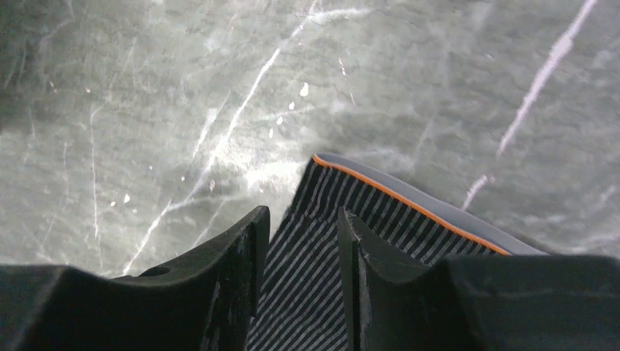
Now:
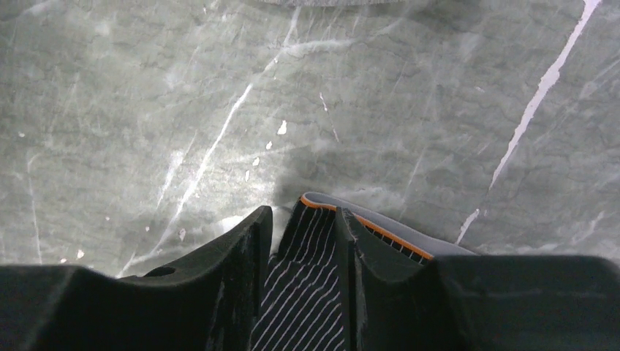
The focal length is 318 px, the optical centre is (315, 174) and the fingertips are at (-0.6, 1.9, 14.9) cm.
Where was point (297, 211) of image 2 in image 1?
[308, 168]
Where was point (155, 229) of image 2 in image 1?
[189, 180]
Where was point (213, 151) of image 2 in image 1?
[242, 109]
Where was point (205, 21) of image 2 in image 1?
out of view
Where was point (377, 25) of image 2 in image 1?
out of view
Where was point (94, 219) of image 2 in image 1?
[140, 167]
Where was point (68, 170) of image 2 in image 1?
[122, 123]
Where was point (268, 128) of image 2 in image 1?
[292, 89]
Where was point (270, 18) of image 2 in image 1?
out of view
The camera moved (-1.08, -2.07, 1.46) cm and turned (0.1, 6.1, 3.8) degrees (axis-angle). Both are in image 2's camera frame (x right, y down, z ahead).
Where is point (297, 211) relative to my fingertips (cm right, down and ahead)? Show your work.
Match in image 1: (308, 168)
Lens distortion: small
Without the rotation = (308, 168) rotated by (-0.1, -6.1, -3.8) degrees = (274, 170)
Shift in y = 170 − 211 = -41 px
Pixels from centre = 170 − 174 = -4 px
Depth = (focal length × move down − pixels from centre × move ahead) ÷ shift = (318 × (-2.07) − (-4) × 1.46) ÷ (-41) = (-658.26 − (-5.84)) ÷ (-41) = -652.42 ÷ (-41) = 15.9 cm
Right of the camera = (x − centre x) × depth ÷ focal length = (297 − 315) × 15.9 ÷ 318 = -0.9 cm
Down from the camera = (y − centre y) × depth ÷ focal length = (211 − 174) × 15.9 ÷ 318 = 1.9 cm
From the fingertips = (right, down, depth) − fingertips = (-0.9, 1.9, 15.9) − (-0.6, 1.9, 14.9) = (-0.3, 0.0, 1.0) cm
Between the fingers? maybe
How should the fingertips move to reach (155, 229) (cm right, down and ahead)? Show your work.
Match in image 1: (189, 180)
Lens distortion: small
Without the rotation = (189, 180) rotated by (-0.1, -6.1, -3.8) degrees = (149, 191)
Shift in y = 191 − 229 = -38 px
Pixels from centre = 191 − 174 = 17 px
Depth = (focal length × move down − pixels from centre × move ahead) ÷ shift = (318 × (-2.07) − 17 × 1.46) ÷ (-38) = (-658.26 − 24.82) ÷ (-38) = -683.08 ÷ (-38) = 18.0 cm
Right of the camera = (x − centre x) × depth ÷ focal length = (155 − 315) × 18.0 ÷ 318 = -9.1 cm
Down from the camera = (y − centre y) × depth ÷ focal length = (229 − 174) × 18.0 ÷ 318 = 3.1 cm
From the fingertips = (right, down, depth) − fingertips = (-9.1, 3.1, 18.0) − (-0.6, 1.9, 14.9) = (-8.5, 1.2, 3.1) cm
Between the fingers? no
